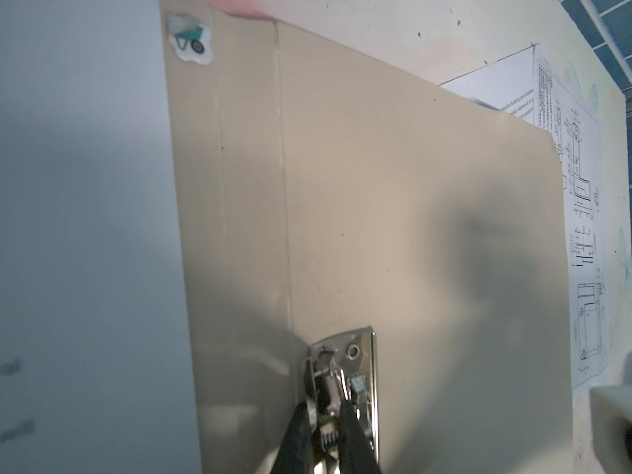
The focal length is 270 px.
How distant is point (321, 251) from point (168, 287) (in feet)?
0.17

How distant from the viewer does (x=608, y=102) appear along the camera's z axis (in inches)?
14.63

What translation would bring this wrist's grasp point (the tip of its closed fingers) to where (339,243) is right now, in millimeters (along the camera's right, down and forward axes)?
(8, -54, 15)

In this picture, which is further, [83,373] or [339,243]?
[339,243]

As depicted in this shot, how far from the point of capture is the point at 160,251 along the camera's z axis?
0.07 meters

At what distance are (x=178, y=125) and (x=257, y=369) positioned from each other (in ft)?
0.24

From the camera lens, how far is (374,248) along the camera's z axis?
11.3cm

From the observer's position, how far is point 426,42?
15.3 cm

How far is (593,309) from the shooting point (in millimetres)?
290

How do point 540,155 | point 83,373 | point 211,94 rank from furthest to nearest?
1. point 540,155
2. point 211,94
3. point 83,373

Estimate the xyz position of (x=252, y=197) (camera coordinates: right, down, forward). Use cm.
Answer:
(-2.1, -1.2, 8.9)

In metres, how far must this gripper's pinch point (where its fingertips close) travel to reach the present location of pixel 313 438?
0.01

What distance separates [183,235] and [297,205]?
0.124ft

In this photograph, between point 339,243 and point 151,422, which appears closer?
point 151,422

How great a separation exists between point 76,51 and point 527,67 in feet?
0.97

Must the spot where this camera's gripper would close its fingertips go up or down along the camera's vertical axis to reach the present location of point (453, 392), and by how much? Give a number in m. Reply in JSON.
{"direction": "down", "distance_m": 0.020}

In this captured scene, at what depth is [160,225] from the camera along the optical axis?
0.08 meters

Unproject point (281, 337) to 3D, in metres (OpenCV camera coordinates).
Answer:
(-0.012, 0.033, 0.091)

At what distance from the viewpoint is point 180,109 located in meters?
0.08

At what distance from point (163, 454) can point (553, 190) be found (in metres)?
0.32

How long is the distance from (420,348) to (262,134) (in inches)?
4.39

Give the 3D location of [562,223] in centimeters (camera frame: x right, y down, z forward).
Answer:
(23.3, -1.1, 24.6)

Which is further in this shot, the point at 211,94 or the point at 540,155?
the point at 540,155

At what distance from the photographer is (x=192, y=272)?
0.08 meters

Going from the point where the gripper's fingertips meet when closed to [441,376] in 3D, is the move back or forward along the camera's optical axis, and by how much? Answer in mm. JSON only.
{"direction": "forward", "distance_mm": 40}

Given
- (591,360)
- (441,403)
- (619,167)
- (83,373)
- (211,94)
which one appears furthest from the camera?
(619,167)

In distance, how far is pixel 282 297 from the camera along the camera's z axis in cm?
9.2
